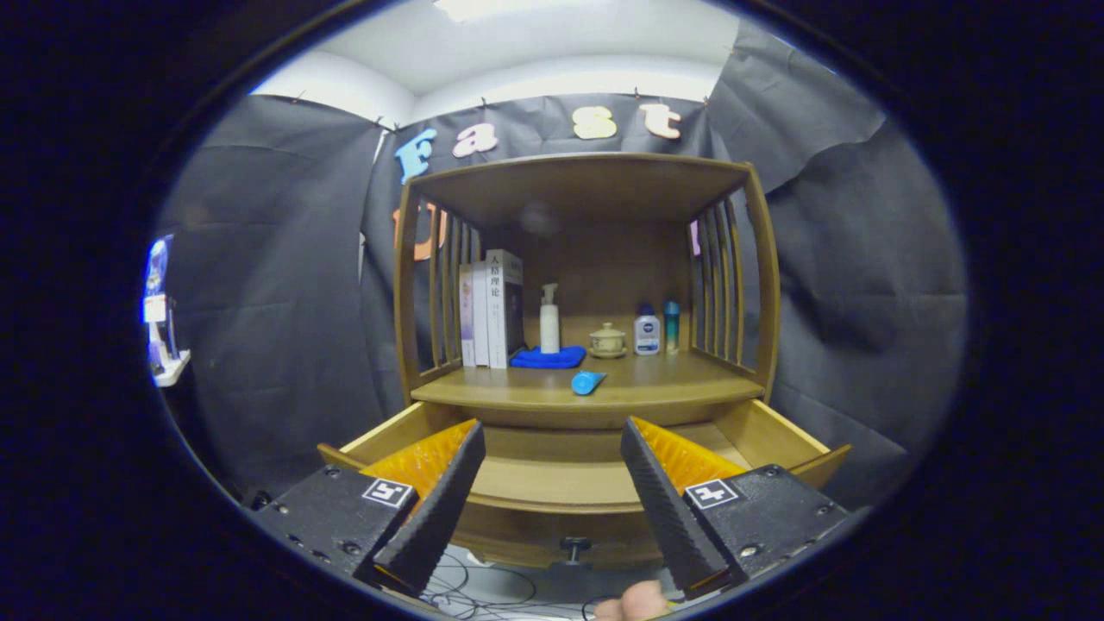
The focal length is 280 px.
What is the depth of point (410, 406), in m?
0.352
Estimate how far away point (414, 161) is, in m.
0.999
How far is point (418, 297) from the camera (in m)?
0.971
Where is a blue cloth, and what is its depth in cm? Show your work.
Pixel: (530, 359)
Endpoints: (514, 357), (584, 357)
Size in the image = 584 - 514 = 70 px
Real size ≈ 14.3 cm
Distance from the camera = focal length * real size / size in the image = 280 * 14.3 / 70 = 57.2 cm
